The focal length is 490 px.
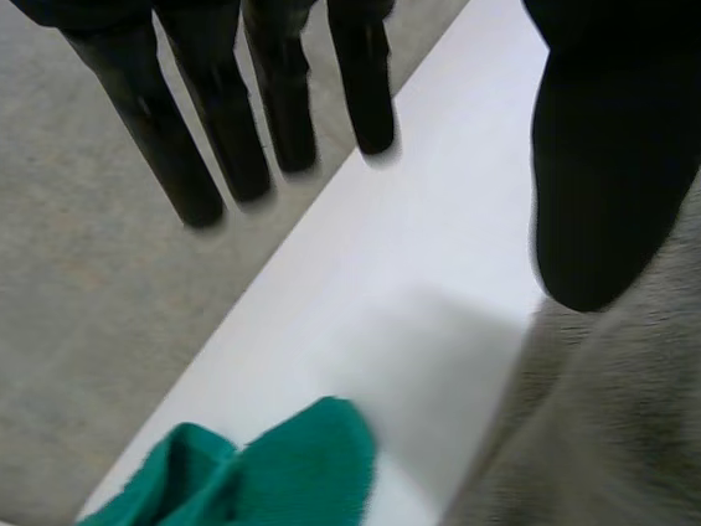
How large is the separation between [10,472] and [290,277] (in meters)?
0.365

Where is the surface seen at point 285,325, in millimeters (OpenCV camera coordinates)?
(-59, 57, 444)

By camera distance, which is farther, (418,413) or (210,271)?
(210,271)

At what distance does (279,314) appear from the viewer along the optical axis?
46.9 cm

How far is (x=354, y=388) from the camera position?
31.3 centimetres

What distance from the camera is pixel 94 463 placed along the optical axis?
0.552 meters

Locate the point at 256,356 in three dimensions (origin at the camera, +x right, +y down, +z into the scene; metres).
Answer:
(-0.087, 0.086, 0.448)

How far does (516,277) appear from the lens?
28.7 cm

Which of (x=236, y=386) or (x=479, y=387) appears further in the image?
(x=236, y=386)

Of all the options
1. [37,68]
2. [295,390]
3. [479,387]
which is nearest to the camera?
[479,387]

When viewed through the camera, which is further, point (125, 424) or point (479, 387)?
point (125, 424)

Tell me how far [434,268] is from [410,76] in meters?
0.403

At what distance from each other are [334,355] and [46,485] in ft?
1.348

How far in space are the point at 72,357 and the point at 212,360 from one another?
0.502 feet

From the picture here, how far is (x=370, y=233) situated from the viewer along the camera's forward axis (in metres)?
0.432

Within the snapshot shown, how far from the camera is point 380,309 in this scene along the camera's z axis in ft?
1.149

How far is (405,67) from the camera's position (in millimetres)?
647

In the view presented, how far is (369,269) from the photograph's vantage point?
395 millimetres

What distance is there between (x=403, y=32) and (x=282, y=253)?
0.332 metres

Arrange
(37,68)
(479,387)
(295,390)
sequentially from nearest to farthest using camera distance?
(479,387)
(295,390)
(37,68)

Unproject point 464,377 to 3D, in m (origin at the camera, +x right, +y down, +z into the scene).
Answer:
(0.062, 0.063, 0.262)

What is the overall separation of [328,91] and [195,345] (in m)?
0.348

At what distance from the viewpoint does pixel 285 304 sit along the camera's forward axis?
47.1 cm
